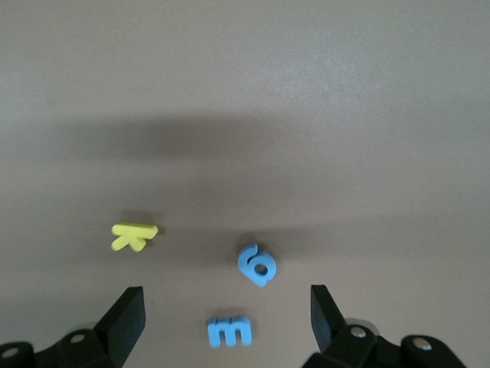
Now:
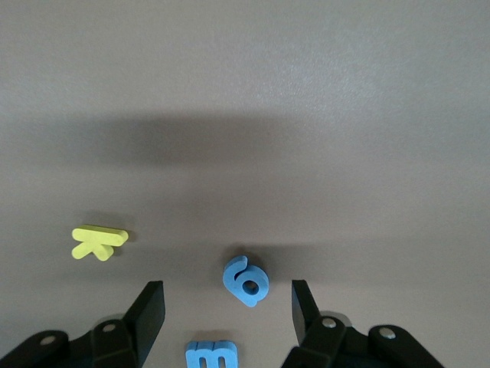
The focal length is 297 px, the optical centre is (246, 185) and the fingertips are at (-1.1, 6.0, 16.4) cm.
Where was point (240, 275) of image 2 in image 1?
[252, 260]
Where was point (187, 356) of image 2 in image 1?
[209, 330]
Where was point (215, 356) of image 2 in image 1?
[232, 329]
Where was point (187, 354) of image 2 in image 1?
[209, 328]
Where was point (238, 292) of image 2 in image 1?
[250, 274]
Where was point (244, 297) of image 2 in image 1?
[256, 278]
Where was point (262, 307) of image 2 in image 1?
[271, 287]
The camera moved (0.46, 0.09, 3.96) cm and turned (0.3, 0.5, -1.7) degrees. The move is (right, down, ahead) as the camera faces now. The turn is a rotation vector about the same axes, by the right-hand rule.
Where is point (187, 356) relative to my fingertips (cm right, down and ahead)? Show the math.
Match in image 1: (209, 330)
Lens distortion: small
Corrected for the turn = (209, 330) rotated by (-0.3, -0.5, 1.7) degrees = (202, 331)
Disparity in y = 331 − 356 = -25 px
Pixels from centre = 331 − 185 = 146 px
Depth = (focal length × move down − pixels from centre × move ahead) ÷ disparity = (297 × 0.09 − 146 × 3.96) ÷ (-25) = (26.73 − 578.16) ÷ (-25) = -551.43 ÷ (-25) = 22.1 cm
Right of the camera = (x − centre x) × depth ÷ focal length = (187 − 246) × 22.1 ÷ 297 = -4.4 cm
Down from the camera = (y − centre y) × depth ÷ focal length = (356 − 185) × 22.1 ÷ 297 = 12.7 cm
Offset = (right, down, depth) − fingertips = (-4.4, 12.7, 22.1) − (-1.1, 6.0, 16.4) = (-3.3, 6.7, 5.7) cm
Between the fingers? no
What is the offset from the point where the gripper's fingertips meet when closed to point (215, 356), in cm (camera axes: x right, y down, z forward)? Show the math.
Match in image 1: (232, 329)
Lens distortion: small
Corrected for the turn = (232, 329) rotated by (-0.3, -0.5, 1.7) degrees = (225, 330)
Disparity in y = 330 − 356 = -26 px
Pixels from centre = 330 − 185 = 145 px
Depth = (focal length × move down − pixels from centre × move ahead) ÷ disparity = (297 × 0.09 − 145 × 3.96) ÷ (-26) = (26.73 − 574.2) ÷ (-26) = -547.47 ÷ (-26) = 21.1 cm
Right of the camera = (x − centre x) × depth ÷ focal length = (215 − 246) × 21.1 ÷ 297 = -2.2 cm
Down from the camera = (y − centre y) × depth ÷ focal length = (356 − 185) × 21.1 ÷ 297 = 12.1 cm
Offset = (right, down, depth) − fingertips = (-2.2, 12.1, 21.1) − (-1.1, 6.0, 16.4) = (-1.1, 6.1, 4.7) cm
Between the fingers? no
